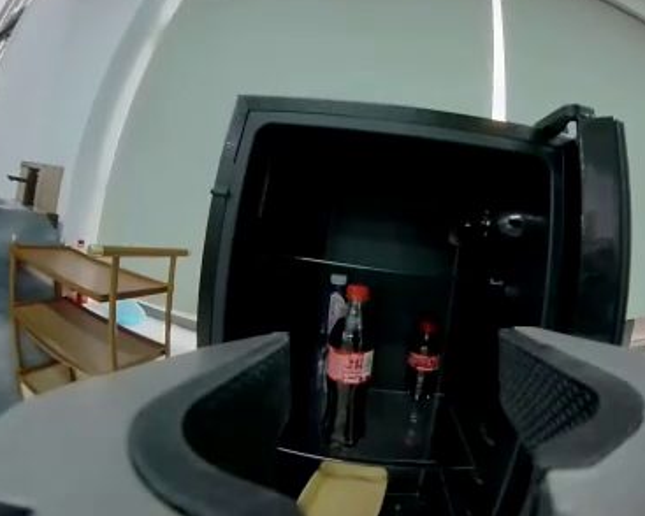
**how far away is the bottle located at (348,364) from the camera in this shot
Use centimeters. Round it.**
Around 35 centimeters

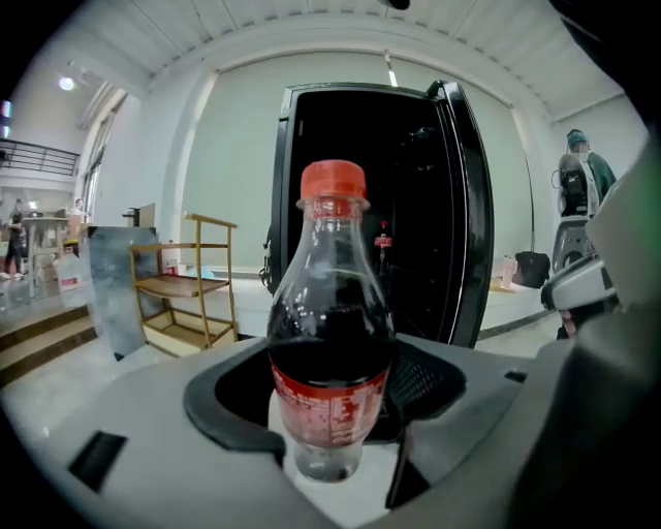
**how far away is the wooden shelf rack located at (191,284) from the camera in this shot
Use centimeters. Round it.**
Around 67 centimeters

